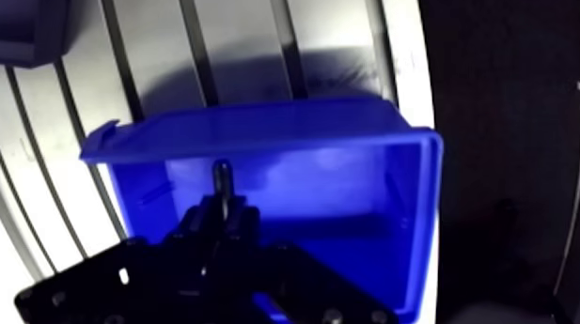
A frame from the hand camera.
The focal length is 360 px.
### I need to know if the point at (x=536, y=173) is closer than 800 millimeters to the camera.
no

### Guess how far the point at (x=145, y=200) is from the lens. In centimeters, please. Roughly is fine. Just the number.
20

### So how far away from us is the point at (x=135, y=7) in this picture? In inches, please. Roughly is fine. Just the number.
7

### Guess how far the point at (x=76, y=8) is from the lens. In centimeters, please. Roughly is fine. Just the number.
18

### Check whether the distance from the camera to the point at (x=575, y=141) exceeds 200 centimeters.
no

